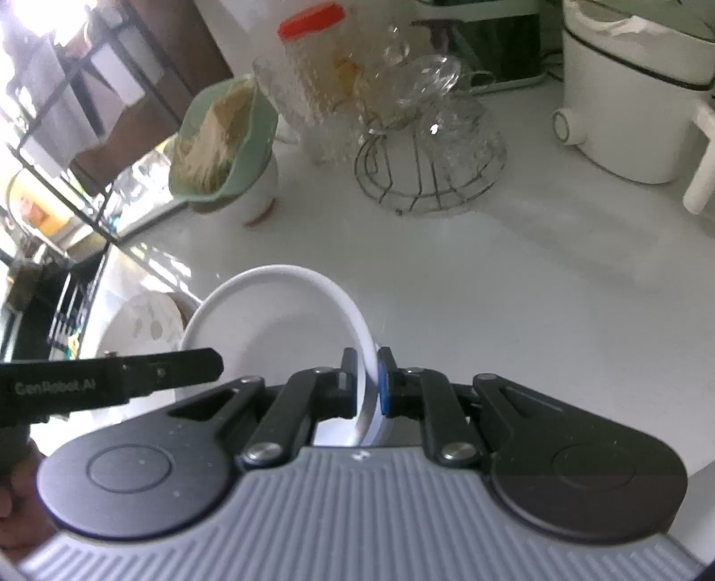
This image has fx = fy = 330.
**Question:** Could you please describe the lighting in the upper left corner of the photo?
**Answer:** Very bright and overexposed.

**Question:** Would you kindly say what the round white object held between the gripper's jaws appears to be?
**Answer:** A white bowl or dish.

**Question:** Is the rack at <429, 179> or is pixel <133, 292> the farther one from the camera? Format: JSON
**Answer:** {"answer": "pixel <133, 292>"}

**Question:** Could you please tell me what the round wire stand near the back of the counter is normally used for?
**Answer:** It is normally used for holding glasses or cups, often upside down so they can drain.

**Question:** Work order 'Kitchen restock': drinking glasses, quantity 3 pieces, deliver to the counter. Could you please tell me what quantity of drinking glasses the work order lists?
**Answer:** The work order lists 3 pieces.

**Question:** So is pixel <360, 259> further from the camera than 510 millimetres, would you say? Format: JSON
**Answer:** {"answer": false}

